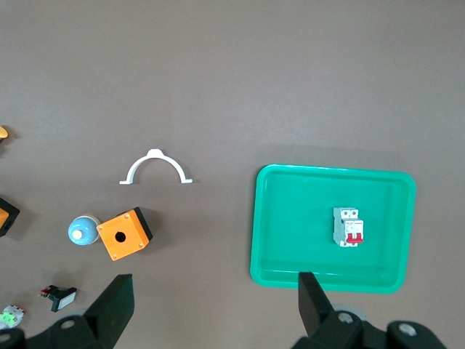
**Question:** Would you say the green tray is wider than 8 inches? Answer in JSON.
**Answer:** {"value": true}

